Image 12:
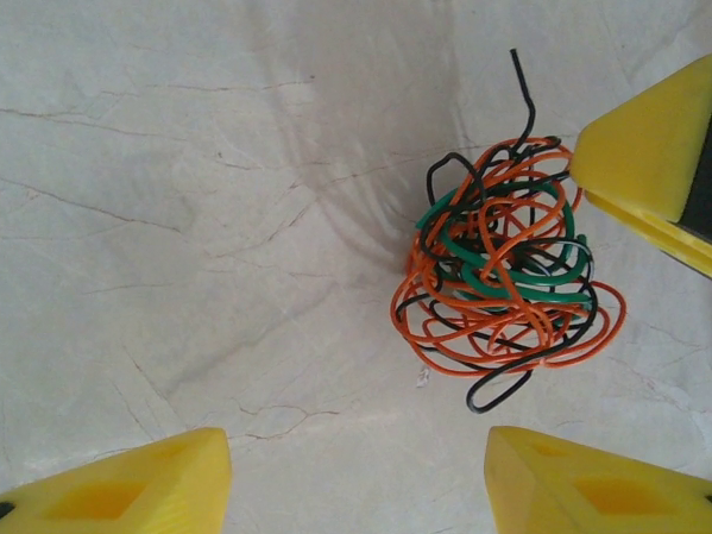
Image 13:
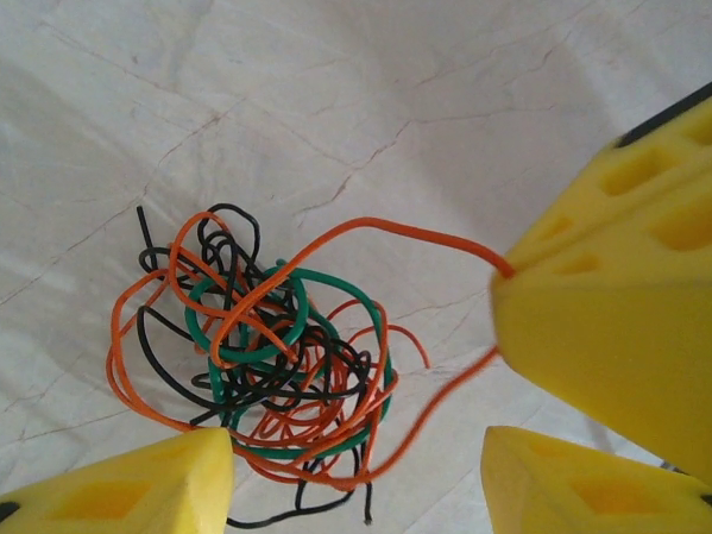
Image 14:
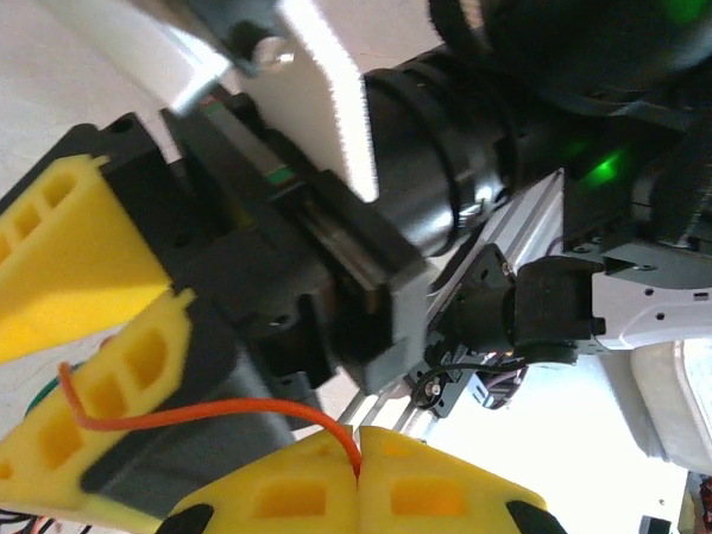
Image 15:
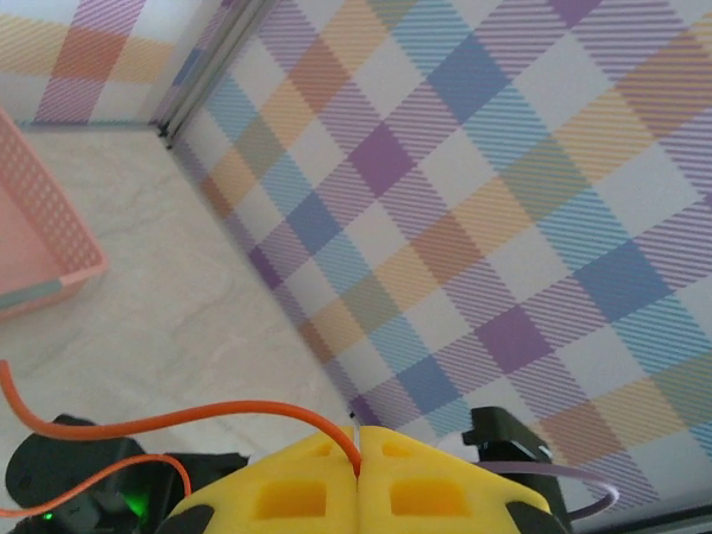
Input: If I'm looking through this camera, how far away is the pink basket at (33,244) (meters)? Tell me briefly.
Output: It's roughly 0.587 m from the lens.
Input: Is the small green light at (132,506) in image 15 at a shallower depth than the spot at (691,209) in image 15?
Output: yes
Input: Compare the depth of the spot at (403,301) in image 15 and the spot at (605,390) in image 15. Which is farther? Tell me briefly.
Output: the spot at (403,301) in image 15
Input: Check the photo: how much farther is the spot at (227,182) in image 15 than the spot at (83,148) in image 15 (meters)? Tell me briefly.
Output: My estimate is 0.182 m.
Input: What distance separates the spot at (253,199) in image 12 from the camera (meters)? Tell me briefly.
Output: Depth: 0.148 m.
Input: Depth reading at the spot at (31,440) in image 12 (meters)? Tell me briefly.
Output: Estimated at 0.129 m.
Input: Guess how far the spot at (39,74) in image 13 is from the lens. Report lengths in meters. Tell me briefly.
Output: I'd say 0.146 m.
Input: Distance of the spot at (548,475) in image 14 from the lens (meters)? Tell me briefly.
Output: Looks like 0.535 m.
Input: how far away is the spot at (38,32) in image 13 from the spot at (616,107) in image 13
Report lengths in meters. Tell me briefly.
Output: Looks like 0.276 m.
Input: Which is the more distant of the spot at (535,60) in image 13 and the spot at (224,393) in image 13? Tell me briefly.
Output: It's the spot at (535,60) in image 13.
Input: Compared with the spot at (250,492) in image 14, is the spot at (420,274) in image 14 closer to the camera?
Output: no
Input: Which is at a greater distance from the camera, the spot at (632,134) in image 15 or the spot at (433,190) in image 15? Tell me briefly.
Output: The spot at (433,190) in image 15 is further.
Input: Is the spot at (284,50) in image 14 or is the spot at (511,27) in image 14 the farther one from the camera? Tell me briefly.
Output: The spot at (511,27) in image 14.
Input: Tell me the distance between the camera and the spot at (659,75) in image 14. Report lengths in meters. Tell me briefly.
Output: Close to 0.102 m.
